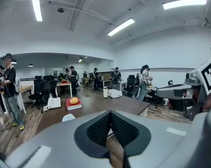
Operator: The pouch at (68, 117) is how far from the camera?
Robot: 0.4 m
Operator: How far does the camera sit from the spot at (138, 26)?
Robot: 1.9 m
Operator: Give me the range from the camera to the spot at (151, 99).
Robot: 2.2 m
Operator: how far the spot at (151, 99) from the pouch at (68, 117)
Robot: 2.9 m
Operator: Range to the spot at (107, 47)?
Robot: 3.7 m
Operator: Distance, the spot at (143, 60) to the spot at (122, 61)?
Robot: 1.3 m
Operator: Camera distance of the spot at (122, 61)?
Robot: 3.7 m
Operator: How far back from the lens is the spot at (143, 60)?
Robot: 2.6 m
